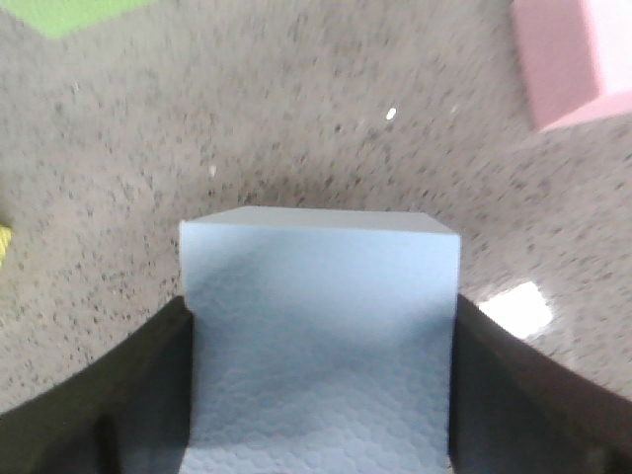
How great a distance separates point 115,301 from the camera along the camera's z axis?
23.8 cm

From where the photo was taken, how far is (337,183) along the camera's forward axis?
0.232 metres

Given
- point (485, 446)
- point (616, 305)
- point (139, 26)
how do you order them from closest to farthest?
1. point (485, 446)
2. point (616, 305)
3. point (139, 26)

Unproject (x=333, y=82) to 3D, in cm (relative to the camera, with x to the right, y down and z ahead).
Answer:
(0.8, -6.4, 23.4)

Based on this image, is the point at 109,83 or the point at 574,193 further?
the point at 109,83

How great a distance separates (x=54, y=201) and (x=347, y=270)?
0.199 metres

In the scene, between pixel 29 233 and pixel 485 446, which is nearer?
pixel 485 446

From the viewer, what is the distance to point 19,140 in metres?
0.246

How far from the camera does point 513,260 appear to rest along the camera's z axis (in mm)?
223

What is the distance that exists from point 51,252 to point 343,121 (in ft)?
0.517

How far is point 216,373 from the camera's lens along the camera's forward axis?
0.103 metres

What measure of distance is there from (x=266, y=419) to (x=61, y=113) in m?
0.207

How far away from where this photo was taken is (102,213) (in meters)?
0.241

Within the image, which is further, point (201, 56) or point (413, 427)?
point (201, 56)

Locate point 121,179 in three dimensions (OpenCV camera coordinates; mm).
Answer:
(-96, -18, 241)

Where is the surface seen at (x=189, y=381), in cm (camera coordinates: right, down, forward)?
(-2.7, 3.5, 10.1)

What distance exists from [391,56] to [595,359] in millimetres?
167

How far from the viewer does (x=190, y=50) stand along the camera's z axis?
0.789 ft

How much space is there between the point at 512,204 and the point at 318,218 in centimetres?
13.8

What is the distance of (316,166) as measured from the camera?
23.3cm

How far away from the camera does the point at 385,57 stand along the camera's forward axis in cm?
23.2

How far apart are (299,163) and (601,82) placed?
12.7 cm

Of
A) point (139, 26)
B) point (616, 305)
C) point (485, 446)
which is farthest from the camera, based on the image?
point (139, 26)
